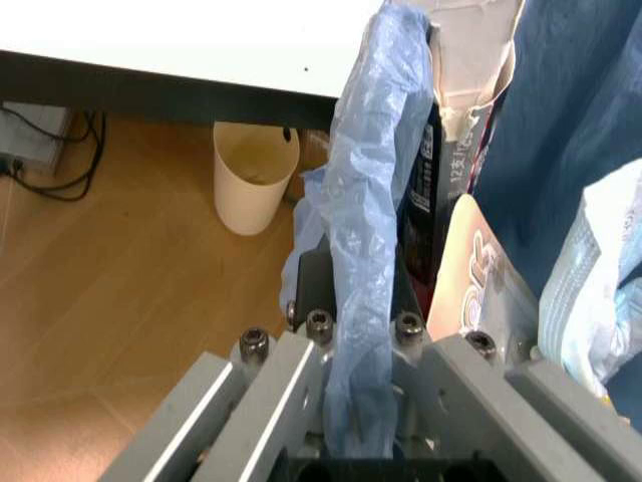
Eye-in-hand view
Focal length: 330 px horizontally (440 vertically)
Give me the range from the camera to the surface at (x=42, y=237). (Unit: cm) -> 80.1 centimeters
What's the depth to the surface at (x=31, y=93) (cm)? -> 18.1 centimeters
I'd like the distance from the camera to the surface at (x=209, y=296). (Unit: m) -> 0.892 meters
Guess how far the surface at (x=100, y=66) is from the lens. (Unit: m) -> 0.172 meters
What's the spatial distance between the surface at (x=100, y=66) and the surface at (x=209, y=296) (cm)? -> 76.5 centimeters
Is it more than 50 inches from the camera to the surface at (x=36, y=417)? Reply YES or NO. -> NO
